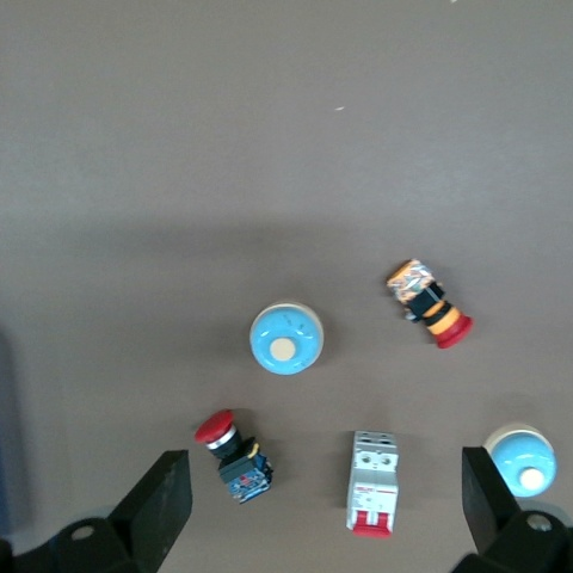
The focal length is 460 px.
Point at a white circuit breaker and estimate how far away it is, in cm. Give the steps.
Position in the image: (373, 488)
Opposite edges: (369, 536), (378, 433)
Span in the image = sqrt((378 - 369)^2 + (536 - 433)^2) = 103 px
Physical span: about 8.6 cm
Distance from the camera = focal length * physical span / span in the image = 460 * 8.6 / 103 = 38.4 cm
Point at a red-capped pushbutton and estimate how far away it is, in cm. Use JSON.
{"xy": [216, 426], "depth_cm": 40.5}
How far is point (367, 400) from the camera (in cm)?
43.1
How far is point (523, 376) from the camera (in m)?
0.43
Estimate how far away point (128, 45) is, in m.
0.37
